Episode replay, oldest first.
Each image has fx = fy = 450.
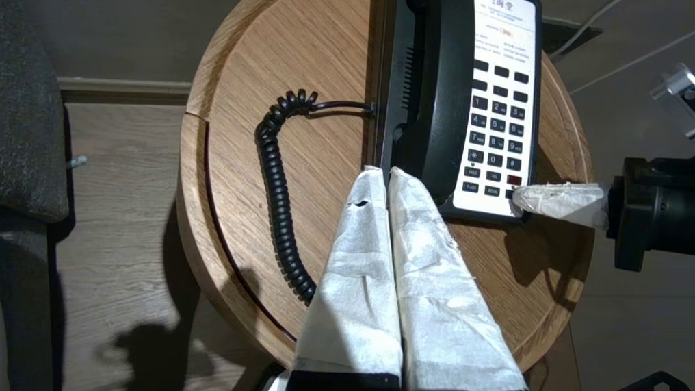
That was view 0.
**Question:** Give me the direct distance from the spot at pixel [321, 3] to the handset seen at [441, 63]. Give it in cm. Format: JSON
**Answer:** {"estimate_cm": 13.7}

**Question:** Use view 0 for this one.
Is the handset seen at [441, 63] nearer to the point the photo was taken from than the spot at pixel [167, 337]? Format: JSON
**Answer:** {"estimate": true}

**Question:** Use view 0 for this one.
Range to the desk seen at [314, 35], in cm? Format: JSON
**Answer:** {"estimate_cm": 38.8}

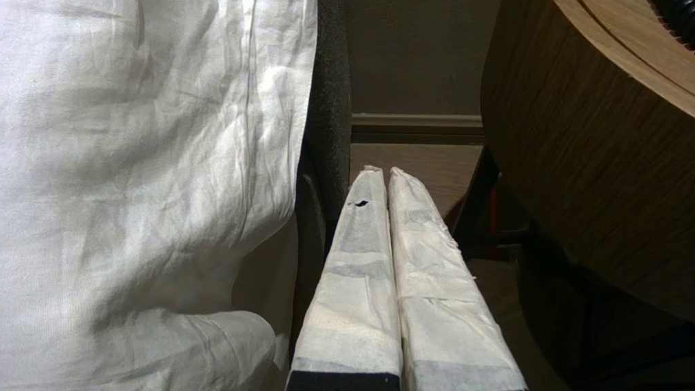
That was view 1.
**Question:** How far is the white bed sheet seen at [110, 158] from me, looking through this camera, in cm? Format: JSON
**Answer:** {"estimate_cm": 17.3}

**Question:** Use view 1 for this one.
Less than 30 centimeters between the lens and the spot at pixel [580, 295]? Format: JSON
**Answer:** {"estimate": false}

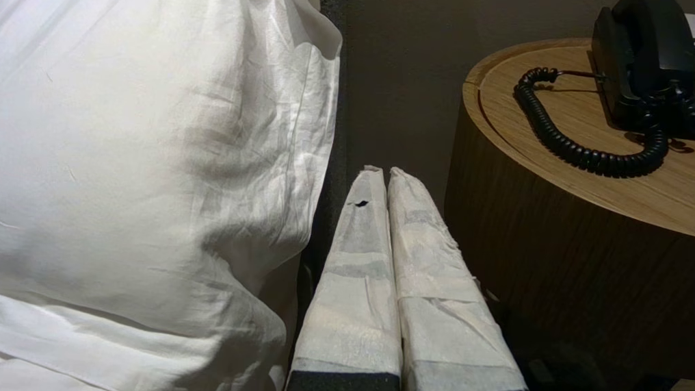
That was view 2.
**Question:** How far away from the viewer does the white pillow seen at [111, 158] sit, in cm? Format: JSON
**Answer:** {"estimate_cm": 27.1}

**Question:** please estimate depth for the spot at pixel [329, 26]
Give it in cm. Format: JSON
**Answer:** {"estimate_cm": 43.2}

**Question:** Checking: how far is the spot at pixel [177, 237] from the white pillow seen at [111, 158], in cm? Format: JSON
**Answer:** {"estimate_cm": 6.6}

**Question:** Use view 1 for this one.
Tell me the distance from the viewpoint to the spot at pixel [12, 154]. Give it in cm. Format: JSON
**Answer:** {"estimate_cm": 14.8}

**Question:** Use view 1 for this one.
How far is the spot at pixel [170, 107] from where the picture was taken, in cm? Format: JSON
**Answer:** {"estimate_cm": 20.6}

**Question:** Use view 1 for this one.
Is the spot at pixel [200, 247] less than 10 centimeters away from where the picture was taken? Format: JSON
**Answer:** {"estimate": false}

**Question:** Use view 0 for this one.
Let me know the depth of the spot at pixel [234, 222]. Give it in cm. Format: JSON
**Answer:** {"estimate_cm": 33.2}

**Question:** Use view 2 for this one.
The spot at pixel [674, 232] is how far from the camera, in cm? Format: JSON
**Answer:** {"estimate_cm": 30.8}

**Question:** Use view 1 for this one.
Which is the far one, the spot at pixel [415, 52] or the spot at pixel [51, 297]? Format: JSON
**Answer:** {"estimate": "spot at pixel [415, 52]"}

